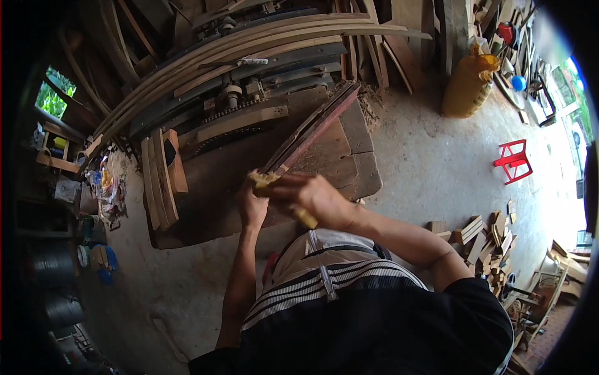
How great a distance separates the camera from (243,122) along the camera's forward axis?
46.3 centimetres

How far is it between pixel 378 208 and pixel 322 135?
3.148 feet

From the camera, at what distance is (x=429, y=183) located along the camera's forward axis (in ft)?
4.22

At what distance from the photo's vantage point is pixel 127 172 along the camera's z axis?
56.78 inches

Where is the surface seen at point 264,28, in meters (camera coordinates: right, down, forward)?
(-0.176, -0.689, 0.597)

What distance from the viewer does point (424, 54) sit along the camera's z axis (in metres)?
1.16

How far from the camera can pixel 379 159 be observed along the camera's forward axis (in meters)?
1.33

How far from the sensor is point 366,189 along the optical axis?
500mm

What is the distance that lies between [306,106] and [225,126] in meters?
0.23

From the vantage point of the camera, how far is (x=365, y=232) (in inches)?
11.23

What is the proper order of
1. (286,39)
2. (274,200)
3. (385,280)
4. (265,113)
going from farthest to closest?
(286,39)
(265,113)
(274,200)
(385,280)

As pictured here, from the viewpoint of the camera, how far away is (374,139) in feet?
4.49

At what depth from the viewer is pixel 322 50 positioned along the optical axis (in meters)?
0.59

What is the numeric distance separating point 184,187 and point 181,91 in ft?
1.44

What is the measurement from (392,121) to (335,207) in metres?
1.39

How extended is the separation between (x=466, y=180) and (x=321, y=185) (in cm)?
174.8

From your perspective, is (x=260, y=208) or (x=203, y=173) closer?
(x=260, y=208)

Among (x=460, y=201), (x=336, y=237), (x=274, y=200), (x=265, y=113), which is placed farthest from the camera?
(x=460, y=201)

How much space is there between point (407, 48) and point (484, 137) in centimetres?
128.7

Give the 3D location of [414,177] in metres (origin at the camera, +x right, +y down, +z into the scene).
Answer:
(0.841, -0.091, 1.313)

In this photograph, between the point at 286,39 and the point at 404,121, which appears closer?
the point at 286,39

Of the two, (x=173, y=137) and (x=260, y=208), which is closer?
(x=260, y=208)

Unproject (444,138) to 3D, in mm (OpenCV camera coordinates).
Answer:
(1230, -446, 1334)
